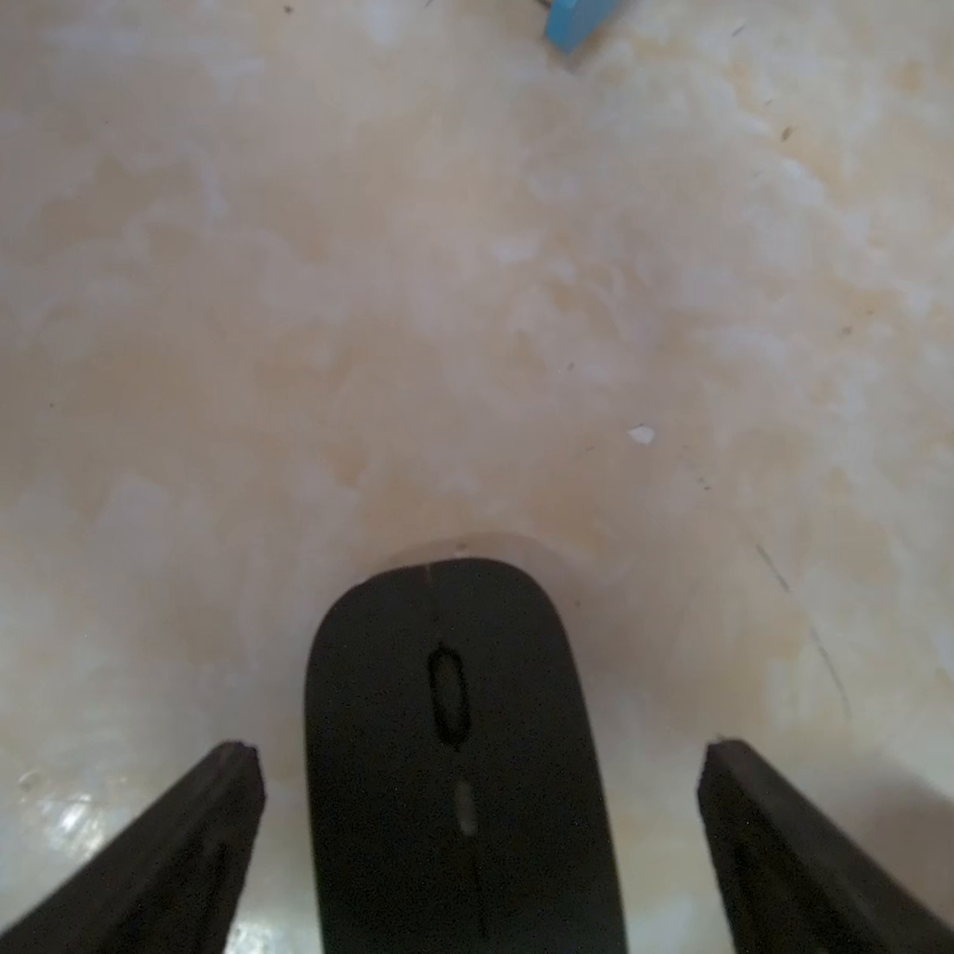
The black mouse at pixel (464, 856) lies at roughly 99 mm from the camera.
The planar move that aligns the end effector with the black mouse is 2 mm to the left and 16 mm down.
